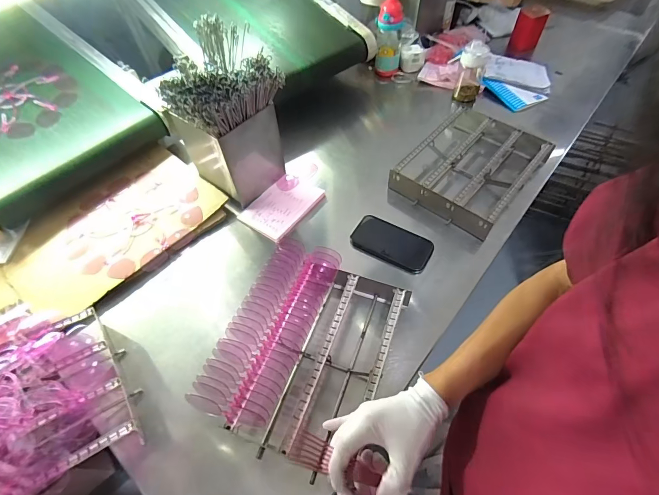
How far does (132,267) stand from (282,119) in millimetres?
574

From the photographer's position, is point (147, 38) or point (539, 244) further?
point (539, 244)

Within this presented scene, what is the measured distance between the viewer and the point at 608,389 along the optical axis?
0.784ft

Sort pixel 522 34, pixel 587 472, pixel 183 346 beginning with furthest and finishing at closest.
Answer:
1. pixel 522 34
2. pixel 183 346
3. pixel 587 472

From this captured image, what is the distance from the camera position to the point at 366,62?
106.5cm

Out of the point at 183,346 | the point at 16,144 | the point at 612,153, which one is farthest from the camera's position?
the point at 612,153

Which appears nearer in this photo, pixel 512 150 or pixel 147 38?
pixel 512 150

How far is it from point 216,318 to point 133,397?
178 millimetres

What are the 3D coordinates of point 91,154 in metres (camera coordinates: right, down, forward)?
(-0.546, -0.213, 0.791)

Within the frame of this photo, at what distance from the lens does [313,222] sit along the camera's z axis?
825mm

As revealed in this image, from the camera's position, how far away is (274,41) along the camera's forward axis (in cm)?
96.9

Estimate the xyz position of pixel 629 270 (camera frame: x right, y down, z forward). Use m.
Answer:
(0.213, 0.017, 0.245)

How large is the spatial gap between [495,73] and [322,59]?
52.0 cm

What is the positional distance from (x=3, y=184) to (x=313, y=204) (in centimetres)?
64.2

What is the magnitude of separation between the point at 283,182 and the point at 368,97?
44.9cm

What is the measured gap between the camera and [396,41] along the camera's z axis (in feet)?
3.68

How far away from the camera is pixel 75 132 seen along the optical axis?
796 millimetres

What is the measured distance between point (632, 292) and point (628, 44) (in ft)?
6.31

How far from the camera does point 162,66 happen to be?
1282mm

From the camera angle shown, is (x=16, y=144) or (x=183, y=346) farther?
(x=16, y=144)

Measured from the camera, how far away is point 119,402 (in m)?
0.57

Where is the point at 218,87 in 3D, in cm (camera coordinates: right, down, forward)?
(-18.1, -26.1, 56.3)

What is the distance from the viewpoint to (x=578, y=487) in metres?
0.24
